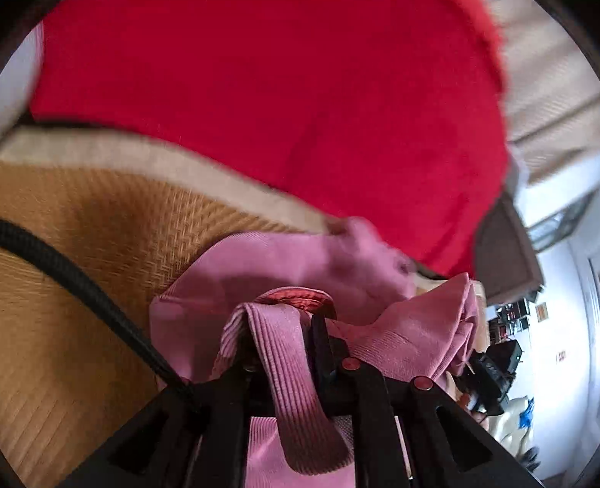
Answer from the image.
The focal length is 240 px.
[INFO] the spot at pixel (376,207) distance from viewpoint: 0.366 m
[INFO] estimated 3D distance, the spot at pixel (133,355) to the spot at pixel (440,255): 0.643 m
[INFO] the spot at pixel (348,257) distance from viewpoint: 0.260 m
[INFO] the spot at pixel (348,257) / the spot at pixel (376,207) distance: 0.147 m
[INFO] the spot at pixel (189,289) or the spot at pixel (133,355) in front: the spot at pixel (133,355)
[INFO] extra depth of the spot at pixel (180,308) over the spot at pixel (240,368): 0.065 m
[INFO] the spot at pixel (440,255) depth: 0.539 m
